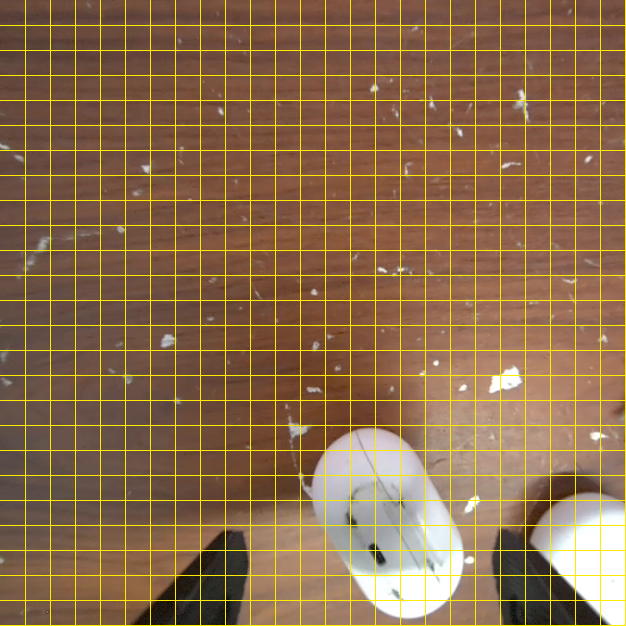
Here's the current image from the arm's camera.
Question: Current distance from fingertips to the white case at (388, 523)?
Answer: 0.5 inches

